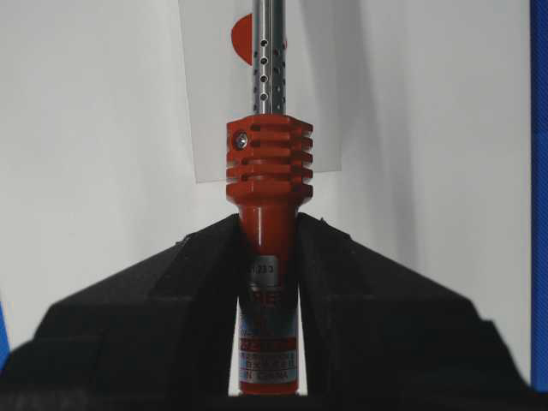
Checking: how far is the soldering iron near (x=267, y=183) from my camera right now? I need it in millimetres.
143 mm
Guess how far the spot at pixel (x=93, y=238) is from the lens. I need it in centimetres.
22.3 cm
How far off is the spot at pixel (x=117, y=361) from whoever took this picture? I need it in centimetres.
6.7 cm
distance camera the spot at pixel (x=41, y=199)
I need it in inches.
8.6 in
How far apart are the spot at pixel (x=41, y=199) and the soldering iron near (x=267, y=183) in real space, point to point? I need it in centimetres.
11.8 cm
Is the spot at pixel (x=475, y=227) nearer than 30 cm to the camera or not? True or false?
true
